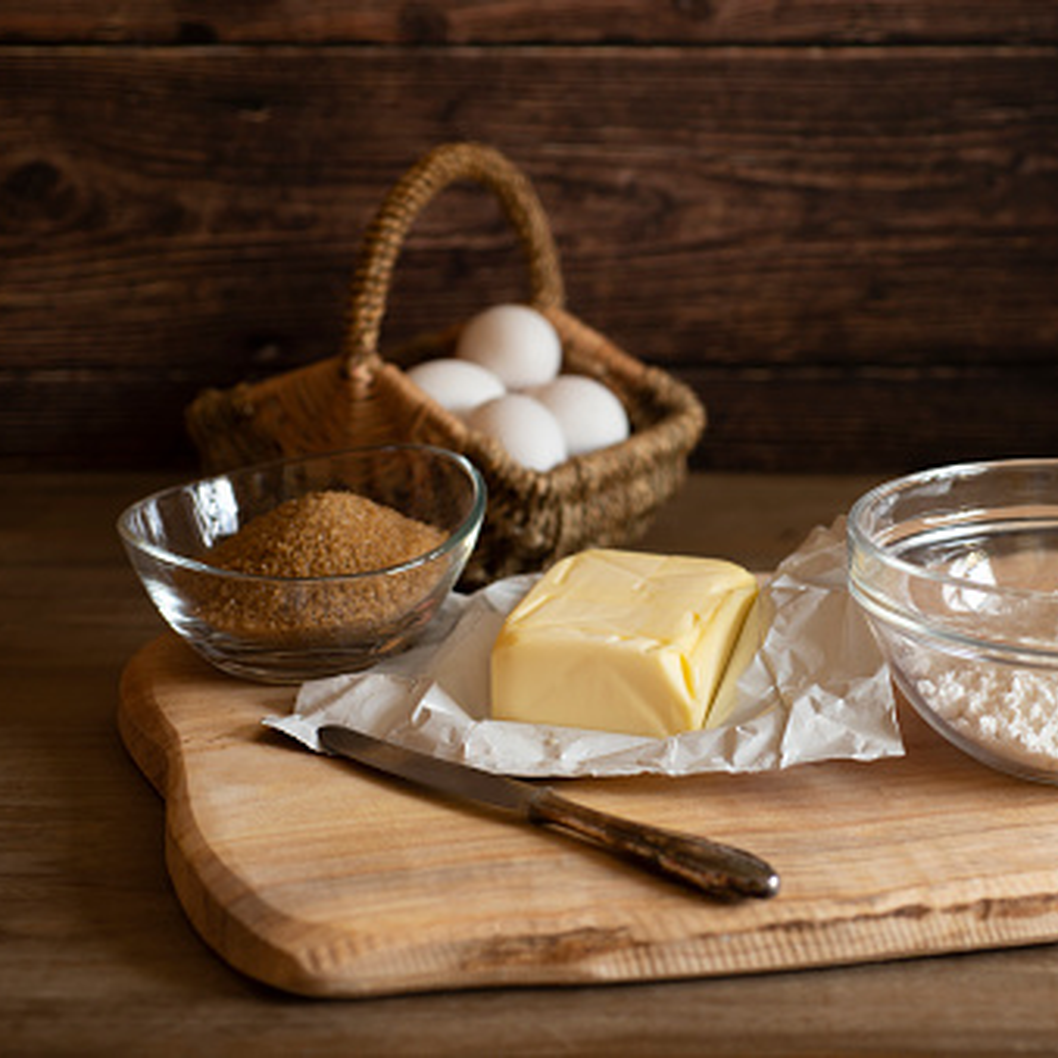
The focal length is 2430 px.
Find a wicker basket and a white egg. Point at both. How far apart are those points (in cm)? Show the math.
Wicker basket: at (419, 419), depth ≈ 111.0 cm
White egg: at (513, 344), depth ≈ 120.2 cm
Offset in the image plane ≈ 5.3 cm
Depth offset = 120.2 - 111.0 = 9.2 cm
Distance = √(offset in the image plane² + depth offset²) = √(5.3² + 9.2²) = 10.6 cm
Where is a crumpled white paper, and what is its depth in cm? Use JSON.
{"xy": [759, 734], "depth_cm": 90.6}
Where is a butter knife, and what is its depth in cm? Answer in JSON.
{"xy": [566, 816], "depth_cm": 85.9}
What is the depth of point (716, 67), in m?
1.31
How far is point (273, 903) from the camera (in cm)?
81.4
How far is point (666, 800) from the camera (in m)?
0.89
